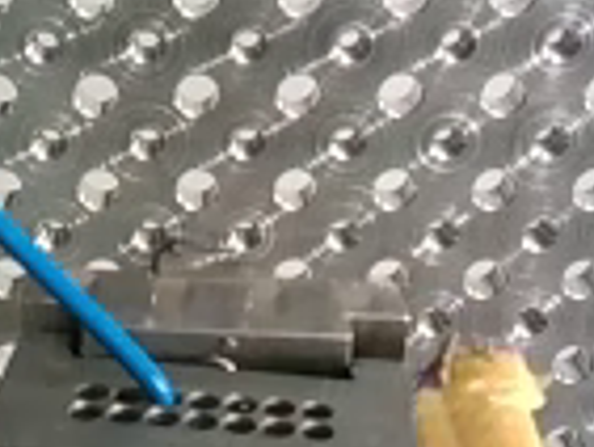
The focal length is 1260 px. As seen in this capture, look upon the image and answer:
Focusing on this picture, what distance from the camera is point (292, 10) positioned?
0.247m

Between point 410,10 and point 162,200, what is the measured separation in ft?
0.205

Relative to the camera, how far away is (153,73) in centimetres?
24.9

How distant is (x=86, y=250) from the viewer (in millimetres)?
262

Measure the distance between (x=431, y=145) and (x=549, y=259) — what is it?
0.121 ft

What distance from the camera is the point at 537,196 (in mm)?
269

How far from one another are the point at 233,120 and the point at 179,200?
2.0cm

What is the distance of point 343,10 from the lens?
248mm

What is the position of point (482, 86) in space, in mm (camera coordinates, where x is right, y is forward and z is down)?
(37, 258, -27)

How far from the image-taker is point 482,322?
27.9 centimetres

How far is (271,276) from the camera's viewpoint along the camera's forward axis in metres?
0.270

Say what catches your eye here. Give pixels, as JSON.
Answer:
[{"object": "dark connector", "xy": [195, 440]}]

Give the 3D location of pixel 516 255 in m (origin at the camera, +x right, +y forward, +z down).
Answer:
(0.046, 0.274, 0.007)

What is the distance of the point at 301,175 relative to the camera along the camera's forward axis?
0.862ft
